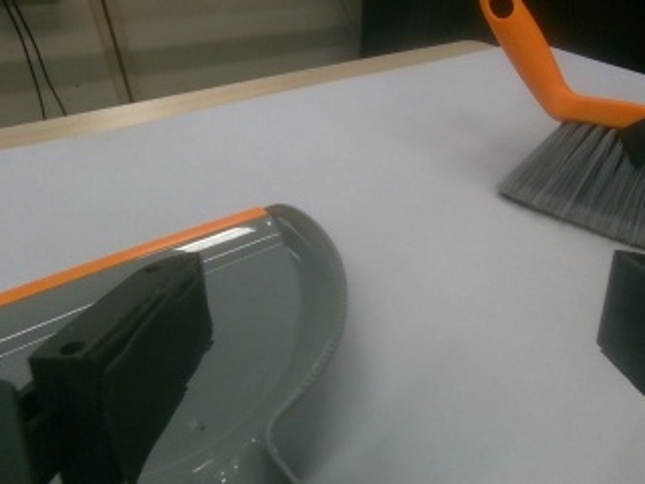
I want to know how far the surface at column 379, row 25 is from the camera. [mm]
1489 mm.

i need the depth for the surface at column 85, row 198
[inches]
11.4 in.

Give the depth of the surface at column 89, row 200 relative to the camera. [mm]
288 mm.

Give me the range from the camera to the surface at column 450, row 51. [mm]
610 mm.

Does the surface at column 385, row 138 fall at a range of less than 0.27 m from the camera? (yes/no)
No.

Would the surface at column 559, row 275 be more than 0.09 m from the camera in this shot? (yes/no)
Yes.

